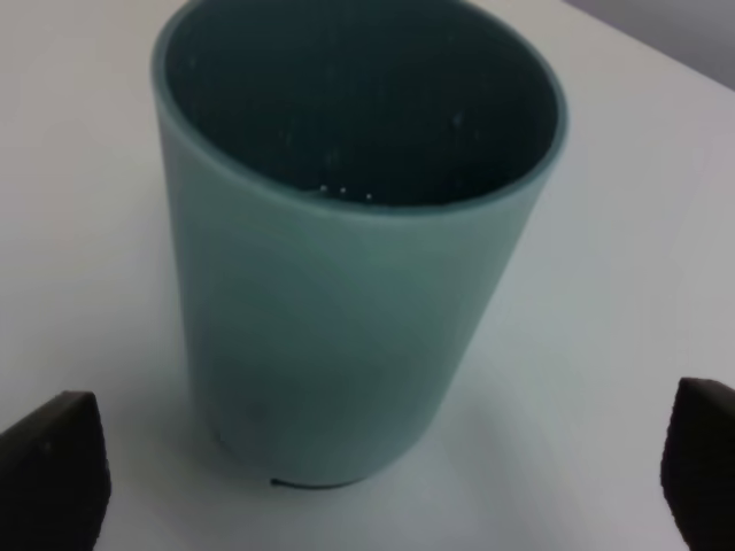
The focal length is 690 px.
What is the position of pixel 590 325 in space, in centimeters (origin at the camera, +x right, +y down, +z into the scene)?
(7.4, 1.5, 22.6)

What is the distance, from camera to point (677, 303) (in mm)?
237

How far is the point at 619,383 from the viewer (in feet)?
0.703

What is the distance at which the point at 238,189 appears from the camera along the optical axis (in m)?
0.095

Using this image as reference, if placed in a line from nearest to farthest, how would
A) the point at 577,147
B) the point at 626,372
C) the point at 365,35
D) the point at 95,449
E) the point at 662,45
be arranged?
the point at 95,449 < the point at 365,35 < the point at 626,372 < the point at 577,147 < the point at 662,45

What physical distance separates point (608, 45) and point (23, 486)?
321mm

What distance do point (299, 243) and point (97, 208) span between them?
0.508ft

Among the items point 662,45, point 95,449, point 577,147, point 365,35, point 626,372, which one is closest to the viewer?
point 95,449

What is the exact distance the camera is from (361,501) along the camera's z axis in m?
0.182

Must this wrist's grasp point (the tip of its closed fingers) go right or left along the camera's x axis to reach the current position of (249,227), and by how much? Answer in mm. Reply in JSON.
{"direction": "left", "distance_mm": 21}

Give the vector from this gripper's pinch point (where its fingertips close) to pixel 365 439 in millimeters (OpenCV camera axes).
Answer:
(-4, 5, 35)

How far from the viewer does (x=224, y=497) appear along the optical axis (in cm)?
17.6

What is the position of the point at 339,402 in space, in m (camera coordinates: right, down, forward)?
(-0.005, 0.024, 0.137)

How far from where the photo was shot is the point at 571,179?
0.266 meters

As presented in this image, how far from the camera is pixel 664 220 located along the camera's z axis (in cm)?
26.0

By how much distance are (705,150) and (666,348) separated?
0.112m

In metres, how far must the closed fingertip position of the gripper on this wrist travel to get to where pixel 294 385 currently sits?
0.024

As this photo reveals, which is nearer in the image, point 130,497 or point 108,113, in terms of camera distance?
point 130,497

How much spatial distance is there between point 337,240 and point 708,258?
20.1cm

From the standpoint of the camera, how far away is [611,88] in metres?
0.308

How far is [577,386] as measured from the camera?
21.2 cm

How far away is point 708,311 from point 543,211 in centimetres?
6.4

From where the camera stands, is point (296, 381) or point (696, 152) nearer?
point (296, 381)

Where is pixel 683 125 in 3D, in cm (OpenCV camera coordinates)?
(13.8, -6.6, 30.1)

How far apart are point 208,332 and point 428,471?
87mm

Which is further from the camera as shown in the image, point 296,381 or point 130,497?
point 130,497

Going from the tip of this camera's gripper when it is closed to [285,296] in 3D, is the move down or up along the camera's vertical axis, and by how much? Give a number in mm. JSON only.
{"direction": "up", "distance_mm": 28}
